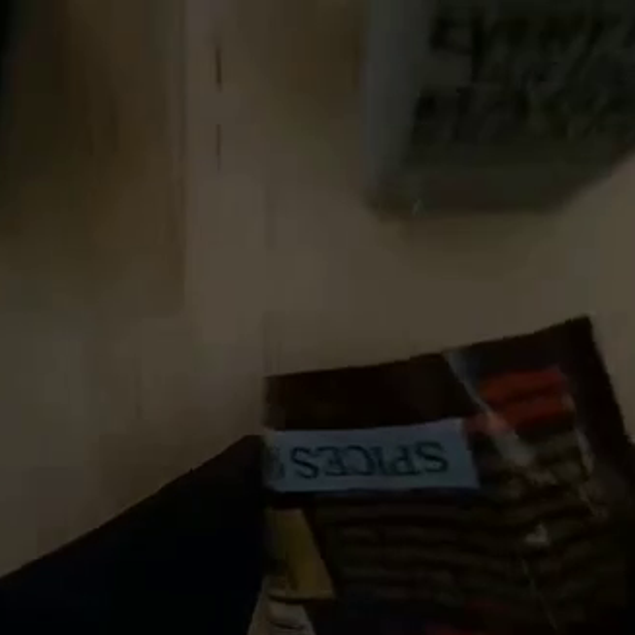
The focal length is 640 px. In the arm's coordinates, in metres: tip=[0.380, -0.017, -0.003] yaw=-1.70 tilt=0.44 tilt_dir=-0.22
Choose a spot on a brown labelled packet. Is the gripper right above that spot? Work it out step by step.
Brown labelled packet: at (459, 513)
Going straight down, the gripper lands at: (443, 460)
Error right in the image ≈ -0.001 m
Error up in the image ≈ -0.005 m
Image right, in the arm's axes = (cos(yaw), sin(yaw)) = (cos(-1.70), sin(-1.70)) = (-0.129, -0.992)
Image up, in the arm's axes = (-sin(yaw), cos(yaw)) = (0.992, -0.129)
Move = error right × image right + error up × image up = -0.001 × (-0.129, -0.992) + (-0.005) × (0.992, -0.129) = (-0.005, 0.002) m
Goal = tip + move = (0.380, -0.017) + (-0.005, 0.002) = (0.375, -0.015) m
Distance to move = √((-0.005)² + 0.002²) = 0.005 m
Lined up (within 0.02 m)? 0.005 < 0.02, so yes
